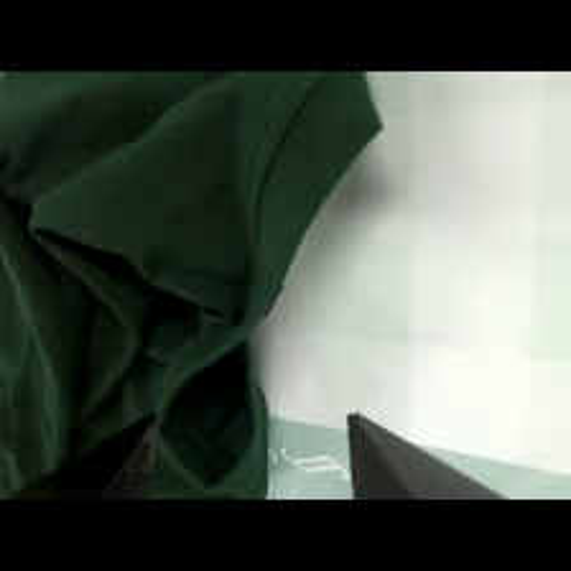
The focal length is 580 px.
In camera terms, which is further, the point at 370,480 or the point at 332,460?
the point at 332,460

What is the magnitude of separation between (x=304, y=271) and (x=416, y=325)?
0.05 meters

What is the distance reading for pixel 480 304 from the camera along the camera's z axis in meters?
0.20

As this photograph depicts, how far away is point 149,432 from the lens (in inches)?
7.01

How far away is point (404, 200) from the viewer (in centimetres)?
20.2

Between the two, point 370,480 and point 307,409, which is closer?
point 370,480

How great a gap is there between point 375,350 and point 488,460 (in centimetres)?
5.6

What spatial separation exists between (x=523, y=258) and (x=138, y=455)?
0.13 m

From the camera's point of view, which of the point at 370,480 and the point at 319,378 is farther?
the point at 319,378

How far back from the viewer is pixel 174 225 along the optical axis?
23.1 centimetres

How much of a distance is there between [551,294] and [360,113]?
0.281 ft

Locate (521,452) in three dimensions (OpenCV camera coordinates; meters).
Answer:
(0.096, 0.048, 0.206)

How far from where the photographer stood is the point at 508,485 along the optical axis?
212 mm

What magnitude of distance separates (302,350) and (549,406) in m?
0.09

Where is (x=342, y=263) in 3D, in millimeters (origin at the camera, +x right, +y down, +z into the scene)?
(36, -20, 222)

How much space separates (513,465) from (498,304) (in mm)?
60

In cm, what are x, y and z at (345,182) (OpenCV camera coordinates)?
(3.5, -4.9, 21.1)

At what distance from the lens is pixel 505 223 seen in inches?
7.34

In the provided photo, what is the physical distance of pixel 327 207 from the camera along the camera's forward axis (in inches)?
8.59

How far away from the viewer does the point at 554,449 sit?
0.20m

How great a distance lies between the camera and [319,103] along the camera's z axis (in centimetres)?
19.9
